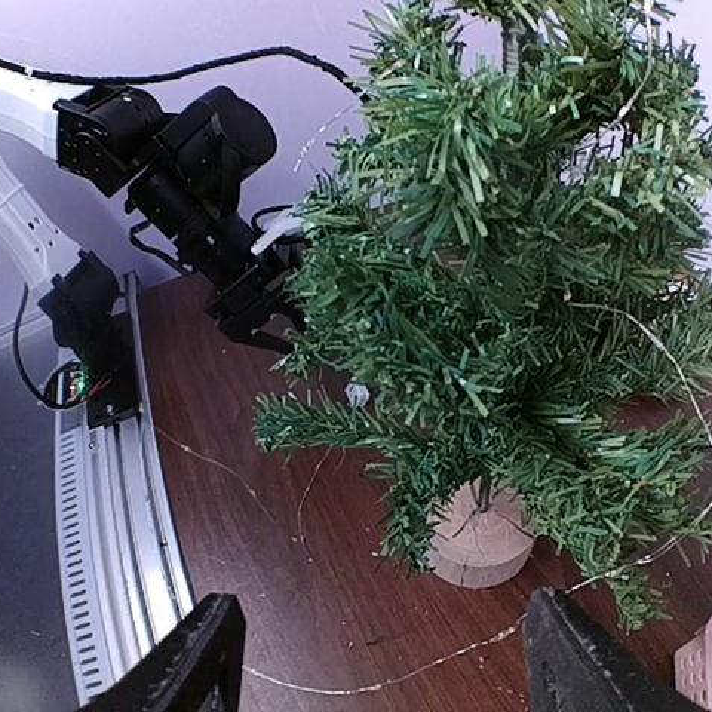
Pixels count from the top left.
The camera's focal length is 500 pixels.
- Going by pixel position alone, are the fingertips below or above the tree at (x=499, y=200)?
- In the picture, the fingertips are below the tree at (x=499, y=200).
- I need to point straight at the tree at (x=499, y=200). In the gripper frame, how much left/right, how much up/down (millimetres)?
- It's 29 millimetres to the right and 74 millimetres up in the gripper's frame.
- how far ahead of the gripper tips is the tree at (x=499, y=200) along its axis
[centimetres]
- Close to 6.4 centimetres.
